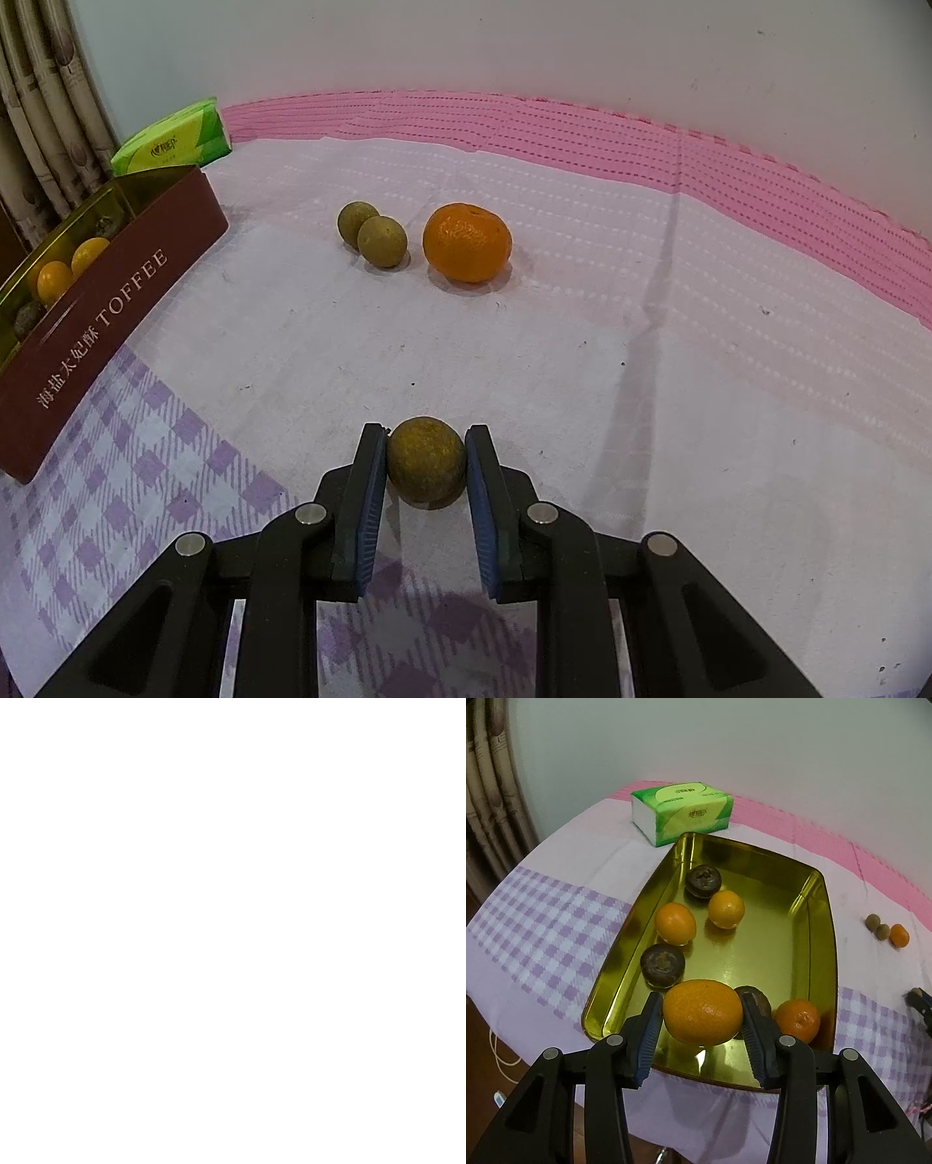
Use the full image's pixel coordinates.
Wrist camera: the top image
The small brown fruit at (x=427, y=461) — depth? Roughly is fine. Use a full sentence.
The distance from the camera to the small brown fruit at (x=427, y=461) is 106 millimeters.

The orange at (x=467, y=242) — depth? Roughly is fine. Use a full sentence.
The distance from the camera to the orange at (x=467, y=242) is 164 millimeters.

How about the orange at (x=467, y=242), does it exceed 17 millimeters across? Return a boolean.
true

how far apart the orange at (x=467, y=242) and the small brown fruit at (x=427, y=461)
Roughly is fine. Use a full sentence.
The actual distance between the orange at (x=467, y=242) and the small brown fruit at (x=427, y=461) is close to 95 millimeters.

